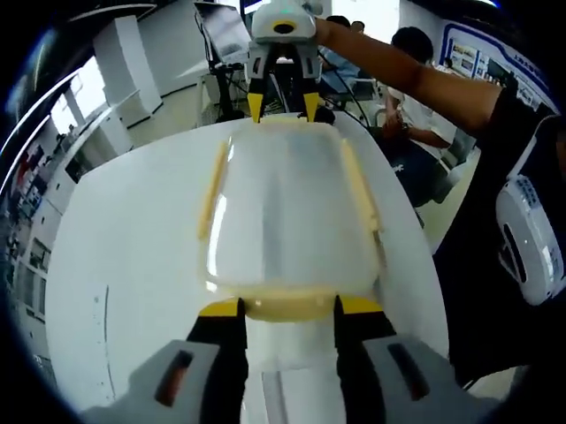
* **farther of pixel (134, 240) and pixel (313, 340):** Pixel (134, 240).
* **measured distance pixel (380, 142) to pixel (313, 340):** 80.9 centimetres.
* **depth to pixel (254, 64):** 18.7 centimetres.
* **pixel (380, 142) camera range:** 72.0 centimetres.
